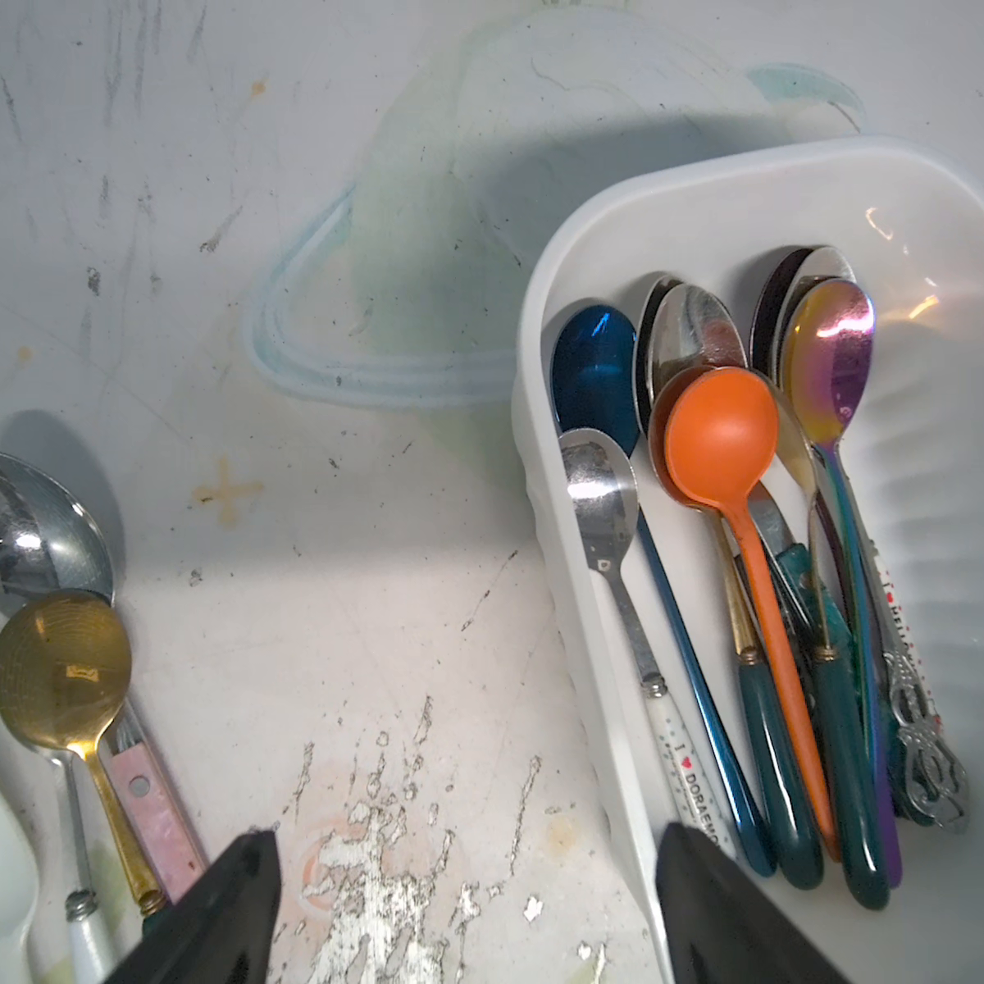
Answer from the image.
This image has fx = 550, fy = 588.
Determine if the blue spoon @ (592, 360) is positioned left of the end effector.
no
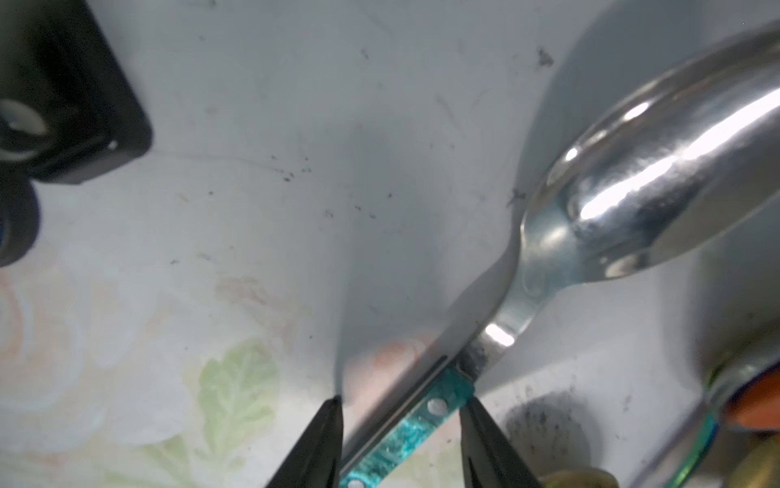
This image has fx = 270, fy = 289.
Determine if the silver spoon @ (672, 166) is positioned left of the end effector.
no
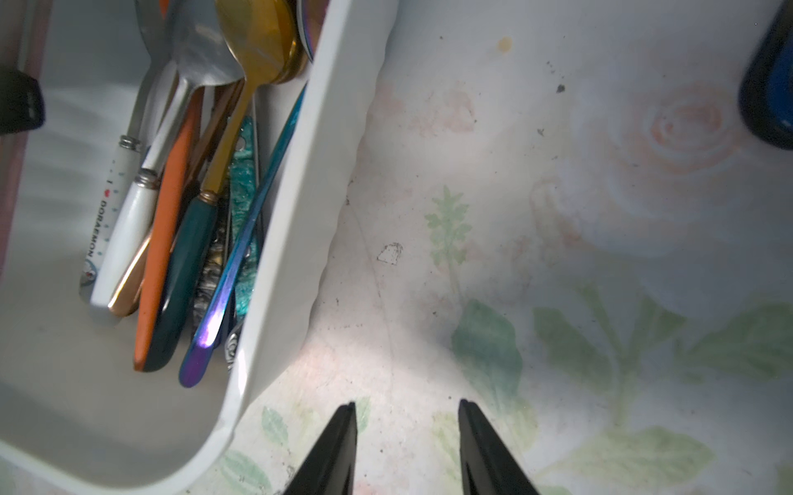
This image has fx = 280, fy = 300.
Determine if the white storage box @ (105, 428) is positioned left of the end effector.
yes
